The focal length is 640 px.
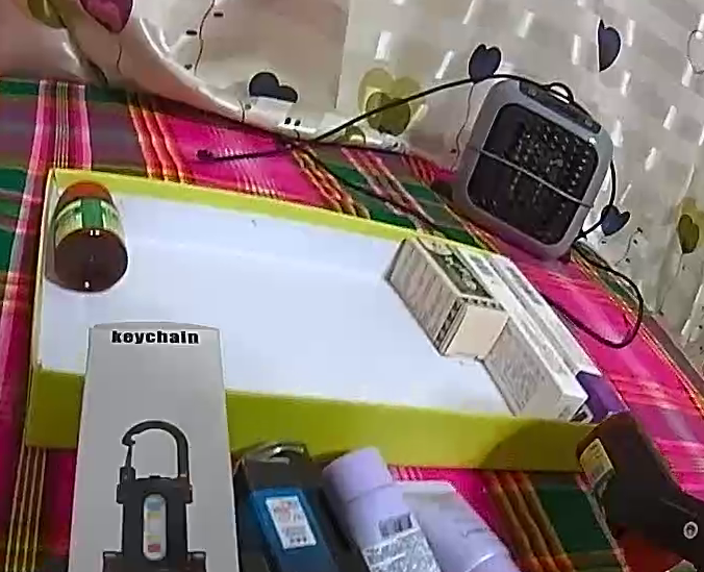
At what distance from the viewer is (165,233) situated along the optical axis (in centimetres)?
31.5

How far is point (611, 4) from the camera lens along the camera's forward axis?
62.1 cm

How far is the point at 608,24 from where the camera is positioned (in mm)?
637

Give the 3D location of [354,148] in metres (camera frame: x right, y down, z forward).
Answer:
(0.007, -0.132, 0.612)

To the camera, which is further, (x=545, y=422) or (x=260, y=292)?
(x=260, y=292)

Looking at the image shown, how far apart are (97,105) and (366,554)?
43.0cm

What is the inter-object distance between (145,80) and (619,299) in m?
0.460

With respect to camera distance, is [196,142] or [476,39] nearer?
[196,142]

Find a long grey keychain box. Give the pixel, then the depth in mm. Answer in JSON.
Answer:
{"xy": [156, 560], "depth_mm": 96}

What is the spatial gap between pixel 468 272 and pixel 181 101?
0.284 m

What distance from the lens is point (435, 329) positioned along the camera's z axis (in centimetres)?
33.6

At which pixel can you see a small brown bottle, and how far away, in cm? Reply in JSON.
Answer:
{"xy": [89, 231], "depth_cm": 24.7}

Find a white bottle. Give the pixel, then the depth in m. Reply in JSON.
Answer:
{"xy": [380, 539], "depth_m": 0.193}

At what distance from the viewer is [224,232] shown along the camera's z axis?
12.94 inches

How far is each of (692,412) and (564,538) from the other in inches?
10.11

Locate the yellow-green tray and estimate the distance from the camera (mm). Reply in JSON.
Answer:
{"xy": [266, 408], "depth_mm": 203}

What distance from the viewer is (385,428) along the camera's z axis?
23.1 centimetres

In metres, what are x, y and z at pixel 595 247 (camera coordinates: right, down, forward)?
(0.332, -0.062, 0.823)

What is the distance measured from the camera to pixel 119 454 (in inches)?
4.34

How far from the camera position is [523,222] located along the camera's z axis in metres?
0.541

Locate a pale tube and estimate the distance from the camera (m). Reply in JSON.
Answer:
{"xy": [474, 560], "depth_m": 0.199}

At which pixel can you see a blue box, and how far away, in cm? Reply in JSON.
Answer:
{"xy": [292, 539], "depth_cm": 15.4}

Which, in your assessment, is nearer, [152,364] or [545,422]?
[152,364]
